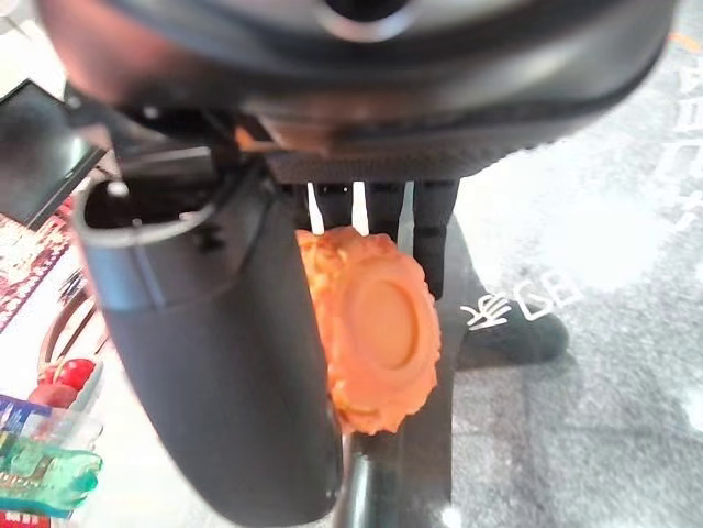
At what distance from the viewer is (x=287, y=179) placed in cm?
7.2

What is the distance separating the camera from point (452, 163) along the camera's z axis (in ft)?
0.247

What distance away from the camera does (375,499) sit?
0.131 m

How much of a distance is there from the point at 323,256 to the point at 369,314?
2.6cm

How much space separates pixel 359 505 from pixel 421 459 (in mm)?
34

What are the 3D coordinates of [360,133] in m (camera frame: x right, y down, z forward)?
(0.002, -0.023, 0.054)

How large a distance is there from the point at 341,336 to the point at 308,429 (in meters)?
0.045

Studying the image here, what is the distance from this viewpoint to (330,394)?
8.8 centimetres

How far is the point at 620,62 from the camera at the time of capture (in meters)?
0.052

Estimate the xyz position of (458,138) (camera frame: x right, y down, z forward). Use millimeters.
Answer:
(20, -25, 60)

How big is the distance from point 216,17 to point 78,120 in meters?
0.022

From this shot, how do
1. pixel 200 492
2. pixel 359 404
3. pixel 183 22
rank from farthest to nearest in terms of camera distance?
pixel 359 404
pixel 200 492
pixel 183 22

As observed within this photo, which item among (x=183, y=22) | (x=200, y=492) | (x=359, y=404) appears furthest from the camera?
(x=359, y=404)

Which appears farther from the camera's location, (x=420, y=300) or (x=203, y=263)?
(x=420, y=300)

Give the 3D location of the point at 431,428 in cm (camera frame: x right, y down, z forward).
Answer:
(3.8, 7.3, 15.8)

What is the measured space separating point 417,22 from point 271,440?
0.222 ft

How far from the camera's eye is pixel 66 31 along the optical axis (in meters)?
0.036

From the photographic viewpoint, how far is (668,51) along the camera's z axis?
55.7cm

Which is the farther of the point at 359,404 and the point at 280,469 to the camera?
the point at 359,404

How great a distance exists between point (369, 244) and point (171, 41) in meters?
0.092

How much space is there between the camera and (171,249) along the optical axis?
4.0 cm

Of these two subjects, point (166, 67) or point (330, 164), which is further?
point (330, 164)

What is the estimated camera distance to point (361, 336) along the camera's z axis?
0.375 ft
